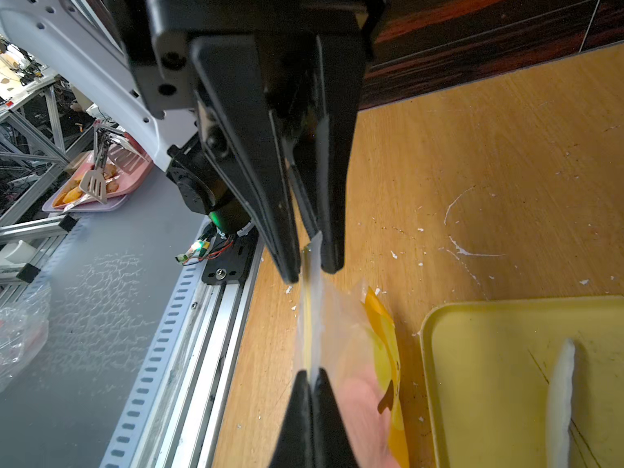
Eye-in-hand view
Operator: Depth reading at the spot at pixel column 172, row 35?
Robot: around 78 mm
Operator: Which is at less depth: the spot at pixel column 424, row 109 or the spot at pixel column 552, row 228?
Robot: the spot at pixel column 552, row 228
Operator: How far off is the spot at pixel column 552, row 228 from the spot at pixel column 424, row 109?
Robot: around 270 mm
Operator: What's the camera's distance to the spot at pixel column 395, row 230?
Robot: around 344 mm
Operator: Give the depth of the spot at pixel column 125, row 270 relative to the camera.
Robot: around 466 mm
